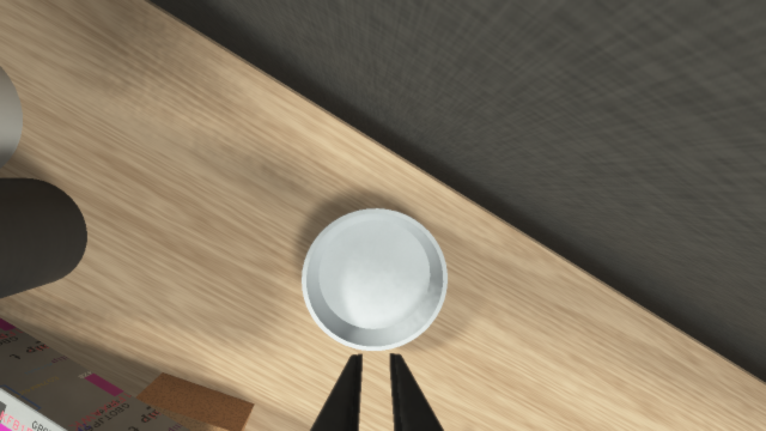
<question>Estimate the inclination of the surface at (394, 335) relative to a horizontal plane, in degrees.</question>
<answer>About 65 degrees</answer>
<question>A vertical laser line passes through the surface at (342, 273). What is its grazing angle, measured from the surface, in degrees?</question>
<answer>About 90 degrees</answer>
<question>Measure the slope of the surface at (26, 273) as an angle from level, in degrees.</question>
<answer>About 89 degrees</answer>
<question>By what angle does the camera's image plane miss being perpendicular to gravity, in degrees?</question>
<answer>About 6 degrees</answer>
